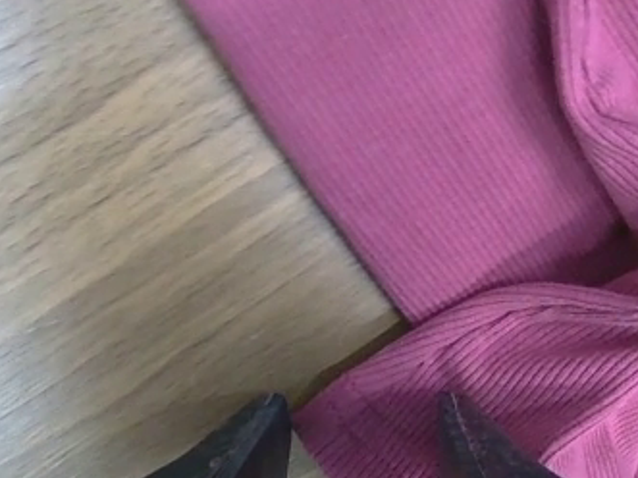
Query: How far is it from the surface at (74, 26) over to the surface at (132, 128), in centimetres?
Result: 1.7 centimetres
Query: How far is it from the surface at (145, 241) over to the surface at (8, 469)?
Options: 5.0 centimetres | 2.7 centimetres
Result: 5.0 centimetres
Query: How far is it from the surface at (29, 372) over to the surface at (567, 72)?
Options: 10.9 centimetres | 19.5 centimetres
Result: 10.9 centimetres
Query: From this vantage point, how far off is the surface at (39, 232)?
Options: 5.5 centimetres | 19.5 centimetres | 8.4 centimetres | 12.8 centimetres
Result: 12.8 centimetres
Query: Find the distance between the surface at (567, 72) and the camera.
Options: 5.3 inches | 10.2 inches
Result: 5.3 inches
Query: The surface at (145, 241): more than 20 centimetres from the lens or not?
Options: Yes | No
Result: No
